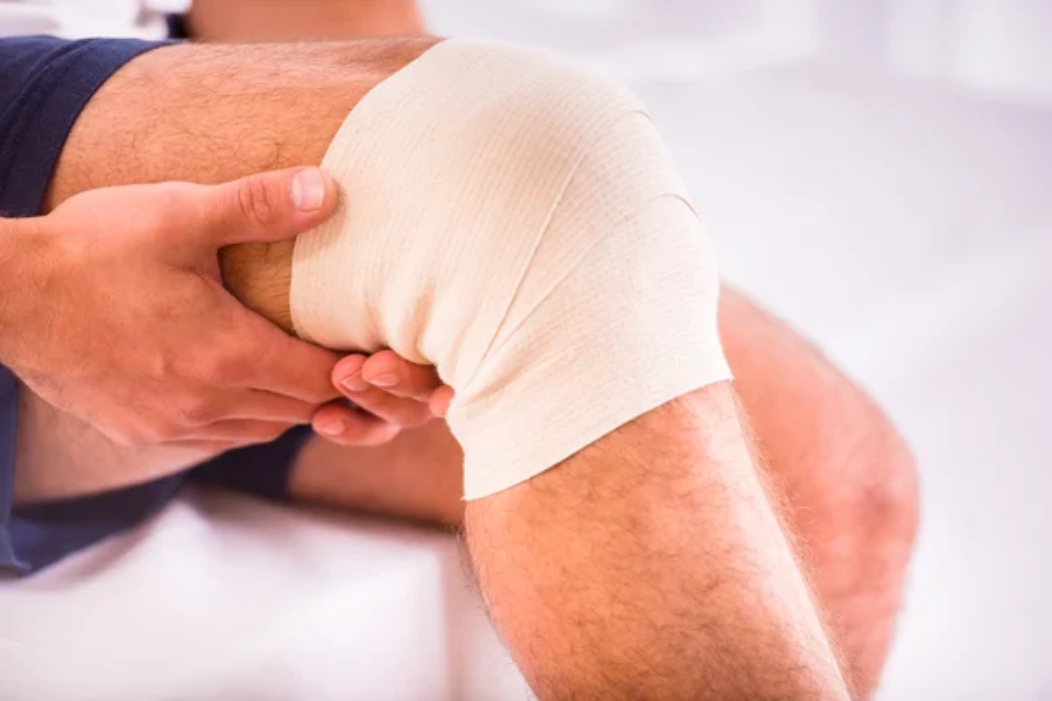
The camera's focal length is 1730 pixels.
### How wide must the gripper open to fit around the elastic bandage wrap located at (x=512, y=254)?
17.5 cm

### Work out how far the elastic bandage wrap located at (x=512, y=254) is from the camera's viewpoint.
70.6 cm

